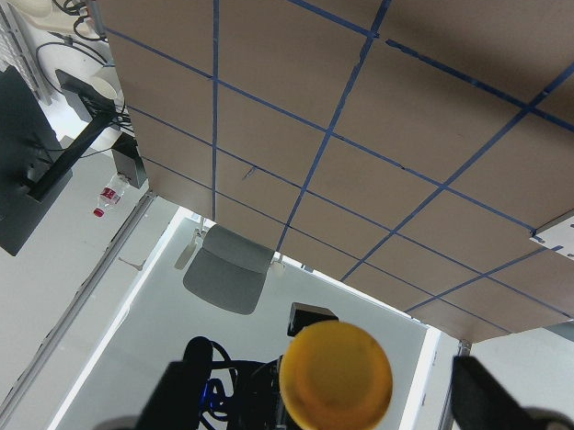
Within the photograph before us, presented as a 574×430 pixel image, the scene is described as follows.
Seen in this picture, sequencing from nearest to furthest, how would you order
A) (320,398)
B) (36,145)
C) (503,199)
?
(320,398) < (503,199) < (36,145)

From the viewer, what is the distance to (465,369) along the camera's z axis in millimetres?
133

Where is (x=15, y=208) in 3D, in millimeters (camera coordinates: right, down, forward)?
(-738, -19, 1160)

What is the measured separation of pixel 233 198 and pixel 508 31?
859mm

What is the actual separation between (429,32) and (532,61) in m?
0.13

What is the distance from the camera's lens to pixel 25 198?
118.2 cm

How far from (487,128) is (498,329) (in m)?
0.82

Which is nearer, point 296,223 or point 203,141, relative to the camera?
point 203,141

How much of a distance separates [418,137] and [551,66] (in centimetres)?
23.1

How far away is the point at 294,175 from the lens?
991 millimetres

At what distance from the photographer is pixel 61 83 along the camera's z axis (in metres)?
1.20

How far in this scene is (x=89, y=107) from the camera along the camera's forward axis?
1222mm

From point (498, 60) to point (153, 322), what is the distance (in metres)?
2.26

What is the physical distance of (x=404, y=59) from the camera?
60.3 centimetres

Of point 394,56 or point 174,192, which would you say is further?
point 174,192

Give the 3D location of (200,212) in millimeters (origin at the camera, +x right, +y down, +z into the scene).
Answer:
(-293, -8, 1441)

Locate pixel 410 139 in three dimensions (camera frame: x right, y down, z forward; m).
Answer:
(0.213, -0.130, 0.735)

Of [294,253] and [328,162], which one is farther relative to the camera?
[294,253]

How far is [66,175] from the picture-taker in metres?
1.29

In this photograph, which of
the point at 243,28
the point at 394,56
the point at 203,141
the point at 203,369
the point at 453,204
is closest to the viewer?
the point at 203,369

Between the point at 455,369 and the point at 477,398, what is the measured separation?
16 millimetres

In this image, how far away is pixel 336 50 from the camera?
2.104ft

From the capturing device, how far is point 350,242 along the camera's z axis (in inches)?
45.92
